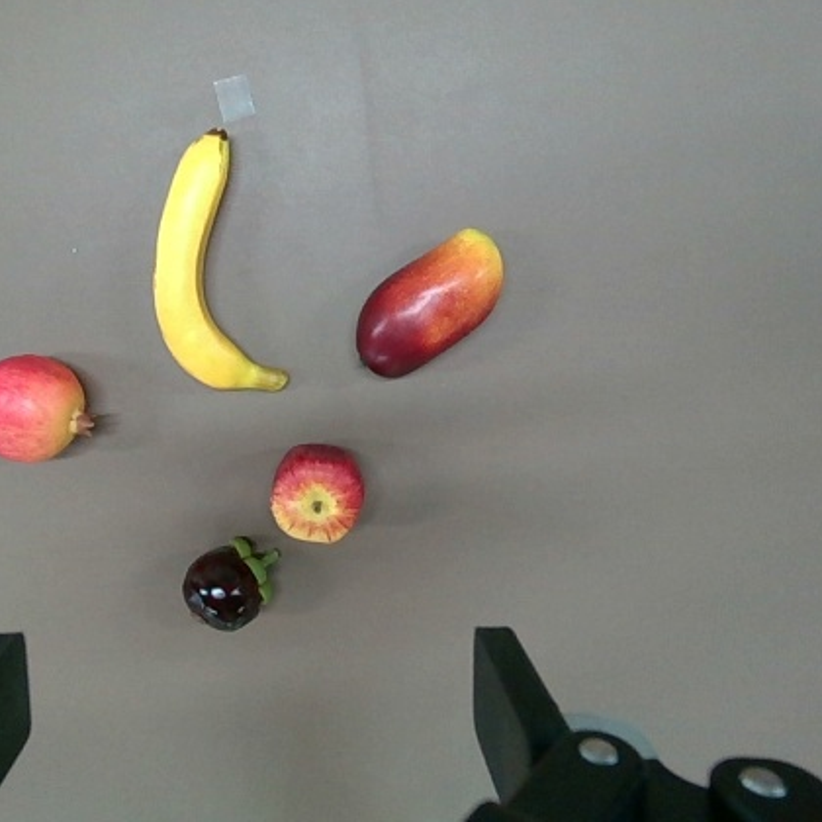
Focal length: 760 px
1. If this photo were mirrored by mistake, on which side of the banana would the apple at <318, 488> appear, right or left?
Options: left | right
left
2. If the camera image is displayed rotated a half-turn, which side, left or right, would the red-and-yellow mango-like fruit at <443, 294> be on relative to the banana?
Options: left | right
left
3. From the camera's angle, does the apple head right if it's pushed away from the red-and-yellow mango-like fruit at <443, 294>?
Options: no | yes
no
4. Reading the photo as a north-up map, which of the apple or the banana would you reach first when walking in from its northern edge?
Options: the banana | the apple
the banana
